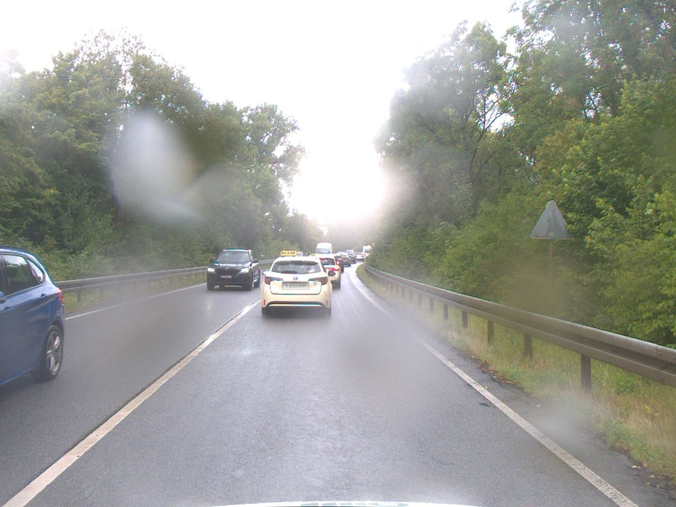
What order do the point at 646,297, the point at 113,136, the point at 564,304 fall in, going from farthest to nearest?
1. the point at 113,136
2. the point at 564,304
3. the point at 646,297

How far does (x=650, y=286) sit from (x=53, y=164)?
81.5 feet

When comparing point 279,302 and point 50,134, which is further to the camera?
point 50,134

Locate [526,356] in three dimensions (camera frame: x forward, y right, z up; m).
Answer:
(9.70, 2.65, -1.38)

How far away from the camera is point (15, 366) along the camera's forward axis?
22.3ft

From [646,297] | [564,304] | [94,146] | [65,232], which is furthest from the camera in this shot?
[94,146]

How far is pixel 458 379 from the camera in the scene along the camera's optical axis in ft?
28.5

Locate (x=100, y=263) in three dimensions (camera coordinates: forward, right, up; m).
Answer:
(26.25, -9.23, -0.37)

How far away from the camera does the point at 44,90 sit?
30.6 m

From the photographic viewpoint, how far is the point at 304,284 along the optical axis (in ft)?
52.6

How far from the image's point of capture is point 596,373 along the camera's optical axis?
7609mm

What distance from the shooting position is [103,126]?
106 ft

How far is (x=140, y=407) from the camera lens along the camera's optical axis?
6.76 meters

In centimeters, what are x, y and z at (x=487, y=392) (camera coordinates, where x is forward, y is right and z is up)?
(770, 167, -149)

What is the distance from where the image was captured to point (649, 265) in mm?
9201

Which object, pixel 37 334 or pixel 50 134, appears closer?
pixel 37 334

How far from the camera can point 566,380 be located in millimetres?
7896

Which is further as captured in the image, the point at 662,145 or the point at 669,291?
the point at 662,145

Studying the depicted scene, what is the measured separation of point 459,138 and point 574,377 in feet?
100.0

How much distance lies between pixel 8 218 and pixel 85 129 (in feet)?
22.5

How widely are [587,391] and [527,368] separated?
137 cm

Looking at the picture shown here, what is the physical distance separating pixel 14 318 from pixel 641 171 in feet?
36.0

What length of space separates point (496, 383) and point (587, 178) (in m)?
6.42
